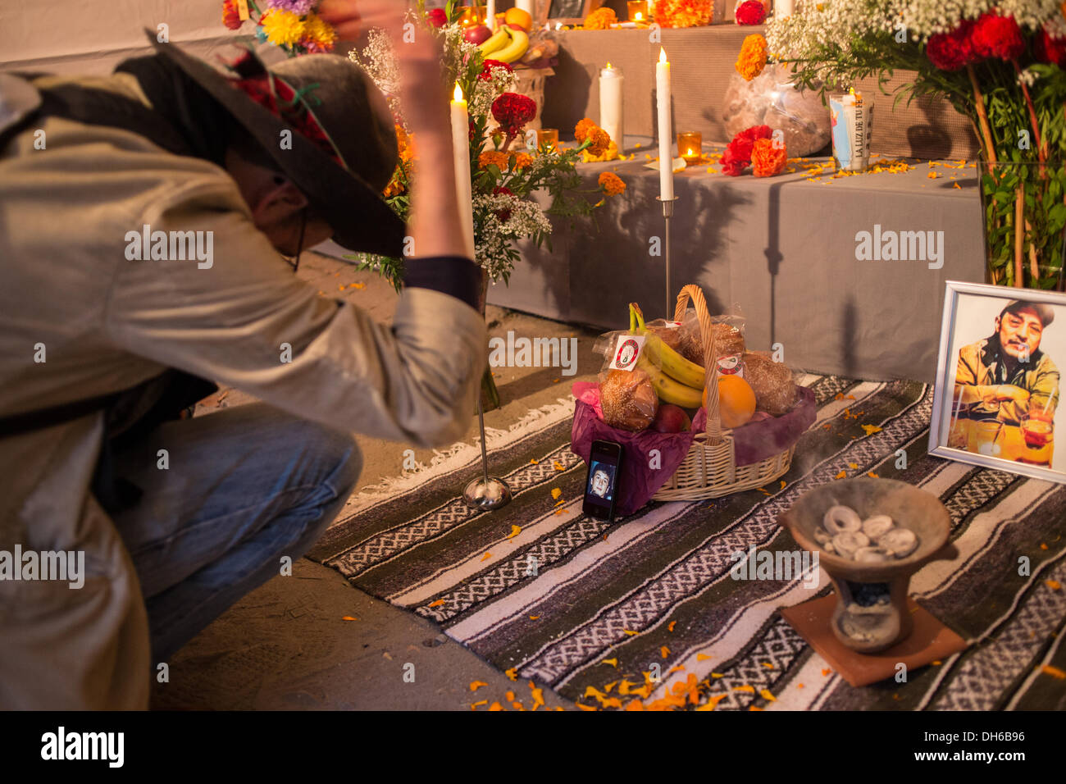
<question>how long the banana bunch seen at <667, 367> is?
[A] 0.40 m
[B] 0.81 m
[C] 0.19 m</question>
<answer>[C]</answer>
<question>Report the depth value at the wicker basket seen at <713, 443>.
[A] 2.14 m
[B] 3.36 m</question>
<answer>[A]</answer>
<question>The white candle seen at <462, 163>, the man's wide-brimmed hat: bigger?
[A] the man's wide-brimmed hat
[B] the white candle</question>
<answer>[A]</answer>
